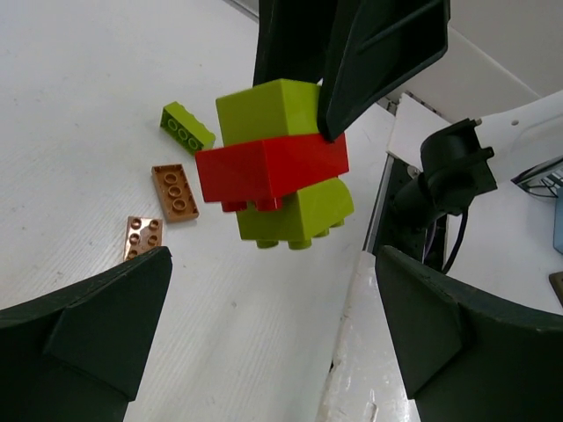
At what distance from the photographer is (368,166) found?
0.524 meters

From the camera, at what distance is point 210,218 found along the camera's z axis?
1.207 ft

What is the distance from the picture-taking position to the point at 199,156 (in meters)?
0.123

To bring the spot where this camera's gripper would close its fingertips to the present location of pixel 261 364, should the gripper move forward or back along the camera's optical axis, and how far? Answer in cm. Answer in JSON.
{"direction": "forward", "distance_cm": 16.8}

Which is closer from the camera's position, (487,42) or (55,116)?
(55,116)

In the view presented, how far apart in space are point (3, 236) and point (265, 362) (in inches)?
9.73

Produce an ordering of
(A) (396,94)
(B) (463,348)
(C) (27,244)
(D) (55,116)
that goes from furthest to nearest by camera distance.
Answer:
(A) (396,94), (D) (55,116), (C) (27,244), (B) (463,348)

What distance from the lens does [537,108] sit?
0.341 m

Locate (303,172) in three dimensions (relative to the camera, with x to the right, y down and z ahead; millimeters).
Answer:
(7, -16, 126)

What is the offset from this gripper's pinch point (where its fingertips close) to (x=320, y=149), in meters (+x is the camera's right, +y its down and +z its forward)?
(0.020, -0.043, -0.014)

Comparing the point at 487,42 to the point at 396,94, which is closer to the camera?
the point at 487,42

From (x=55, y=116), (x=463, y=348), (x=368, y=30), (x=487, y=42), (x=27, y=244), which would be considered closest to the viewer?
(x=463, y=348)

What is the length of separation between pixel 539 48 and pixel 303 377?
639 millimetres

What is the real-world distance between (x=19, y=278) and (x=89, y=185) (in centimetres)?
10.1

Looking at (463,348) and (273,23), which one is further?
(273,23)

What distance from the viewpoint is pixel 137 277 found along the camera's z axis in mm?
119

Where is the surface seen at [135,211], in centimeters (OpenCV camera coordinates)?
(-14.6, -0.5, 33.7)

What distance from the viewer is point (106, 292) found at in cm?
9.8

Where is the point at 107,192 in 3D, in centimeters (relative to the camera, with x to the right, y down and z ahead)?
(-17.2, -2.3, 33.4)

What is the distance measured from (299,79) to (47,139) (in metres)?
0.290

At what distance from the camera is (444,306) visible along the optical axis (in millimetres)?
86

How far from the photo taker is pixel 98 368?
94 millimetres

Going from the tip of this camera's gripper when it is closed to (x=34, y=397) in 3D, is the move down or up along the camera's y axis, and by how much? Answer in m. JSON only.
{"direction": "down", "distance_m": 0.022}

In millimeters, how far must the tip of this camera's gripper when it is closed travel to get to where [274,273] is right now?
223

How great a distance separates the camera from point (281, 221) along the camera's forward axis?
0.130m

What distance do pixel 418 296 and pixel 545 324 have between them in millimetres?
42

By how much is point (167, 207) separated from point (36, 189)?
0.114 meters
